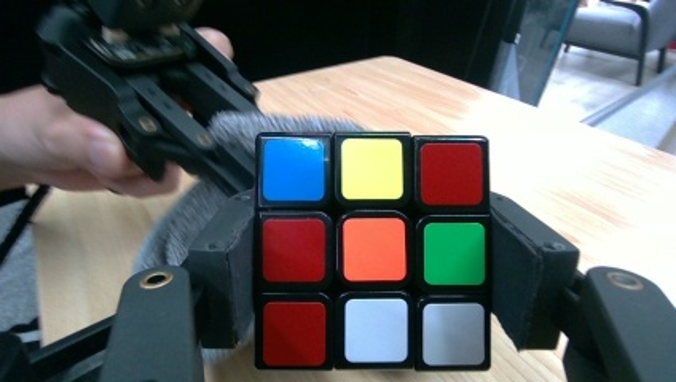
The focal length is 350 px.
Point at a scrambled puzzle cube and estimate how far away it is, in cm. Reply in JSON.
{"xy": [372, 252], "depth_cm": 8.3}
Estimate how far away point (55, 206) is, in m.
0.30
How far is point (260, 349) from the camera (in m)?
0.09
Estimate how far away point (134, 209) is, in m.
0.30
